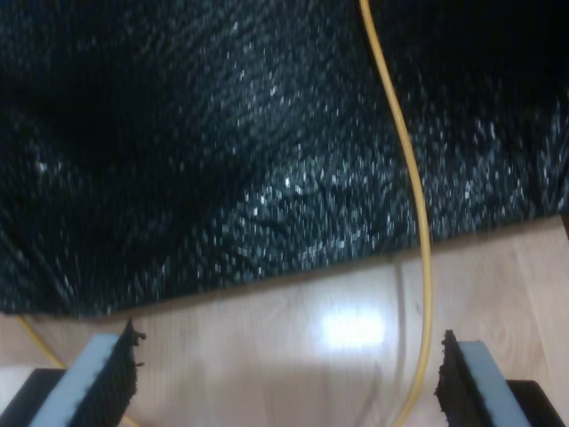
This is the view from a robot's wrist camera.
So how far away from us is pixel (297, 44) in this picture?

0.405 metres.

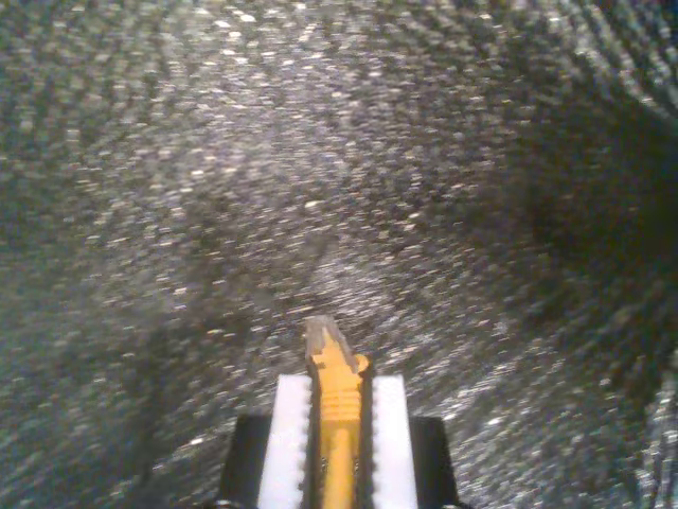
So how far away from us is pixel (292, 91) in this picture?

0.302 metres.

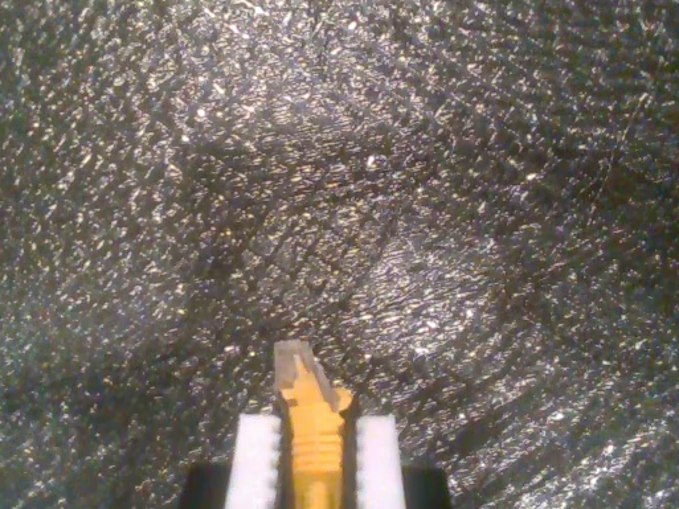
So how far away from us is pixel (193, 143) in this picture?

0.245 metres.

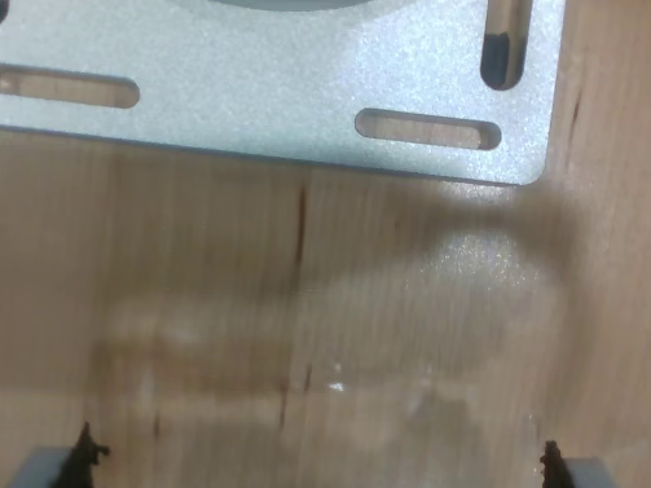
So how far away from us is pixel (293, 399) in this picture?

0.181 metres.

